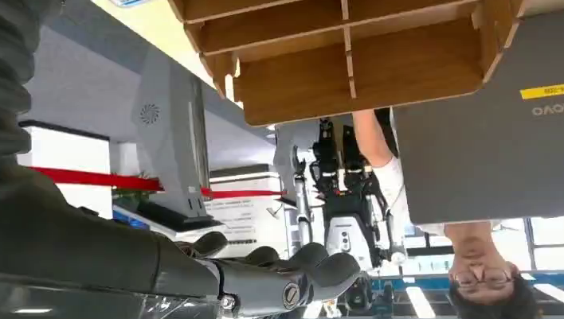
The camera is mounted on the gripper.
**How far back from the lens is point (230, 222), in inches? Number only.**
391.1

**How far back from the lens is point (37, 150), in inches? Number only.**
126.7

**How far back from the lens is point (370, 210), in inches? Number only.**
98.2

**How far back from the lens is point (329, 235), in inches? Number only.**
93.1

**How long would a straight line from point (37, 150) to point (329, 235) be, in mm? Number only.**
2898

